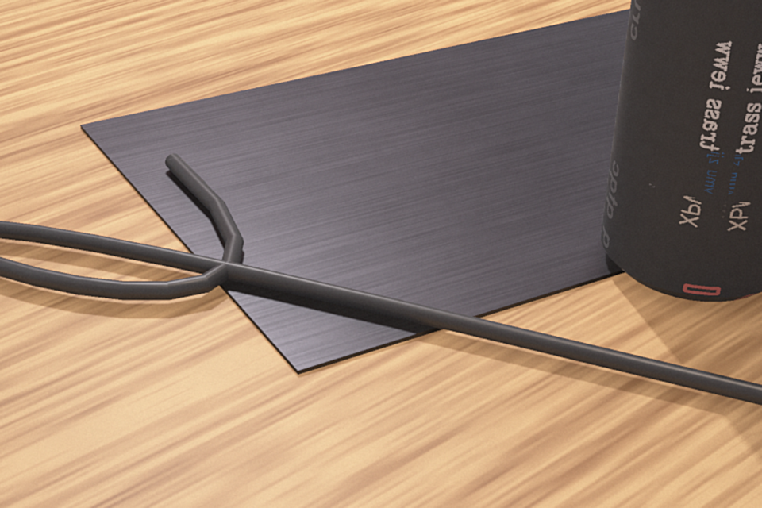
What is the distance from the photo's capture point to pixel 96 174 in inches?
24.19

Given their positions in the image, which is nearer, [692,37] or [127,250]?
[692,37]

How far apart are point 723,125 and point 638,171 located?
0.128 ft

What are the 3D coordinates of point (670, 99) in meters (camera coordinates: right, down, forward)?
(0.099, -0.053, 0.505)

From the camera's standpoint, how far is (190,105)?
66.8 cm

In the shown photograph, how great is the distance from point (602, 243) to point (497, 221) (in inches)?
1.79

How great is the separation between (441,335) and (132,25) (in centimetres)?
30.4

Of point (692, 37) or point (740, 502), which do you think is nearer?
point (740, 502)

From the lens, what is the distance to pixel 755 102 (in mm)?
495

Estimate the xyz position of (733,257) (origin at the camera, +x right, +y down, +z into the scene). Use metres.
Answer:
(0.125, 0.001, 0.527)

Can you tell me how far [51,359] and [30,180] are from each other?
0.13 meters

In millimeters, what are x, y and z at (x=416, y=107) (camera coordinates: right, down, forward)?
(16, -67, 674)

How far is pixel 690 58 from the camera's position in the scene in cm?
49.4

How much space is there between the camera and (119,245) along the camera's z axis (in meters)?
0.55

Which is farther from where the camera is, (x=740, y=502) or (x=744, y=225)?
(x=744, y=225)

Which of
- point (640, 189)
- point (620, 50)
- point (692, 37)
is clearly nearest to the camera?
point (692, 37)

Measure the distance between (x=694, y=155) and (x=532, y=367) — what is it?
0.09 metres

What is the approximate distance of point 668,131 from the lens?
1.675 ft

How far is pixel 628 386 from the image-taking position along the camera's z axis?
0.50 meters

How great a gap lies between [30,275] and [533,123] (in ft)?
0.80

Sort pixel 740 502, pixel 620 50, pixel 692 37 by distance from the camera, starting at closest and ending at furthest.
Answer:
pixel 740 502
pixel 692 37
pixel 620 50

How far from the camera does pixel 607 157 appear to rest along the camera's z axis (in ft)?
2.10

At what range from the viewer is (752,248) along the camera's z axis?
52.7cm
